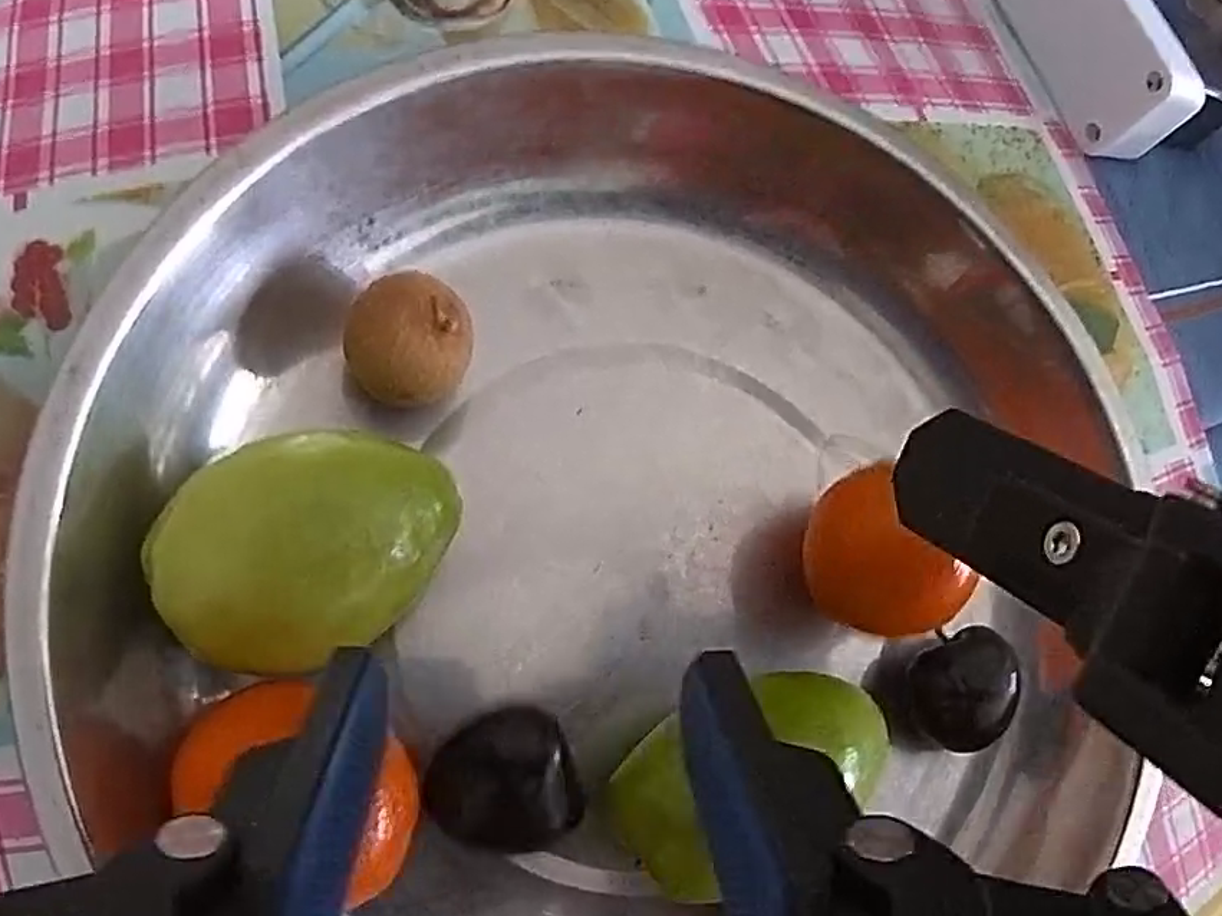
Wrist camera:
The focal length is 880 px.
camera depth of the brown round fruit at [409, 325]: 15.9 centimeters
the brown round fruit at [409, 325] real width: 2.4 centimeters
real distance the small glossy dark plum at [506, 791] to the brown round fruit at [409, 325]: 8.5 centimeters
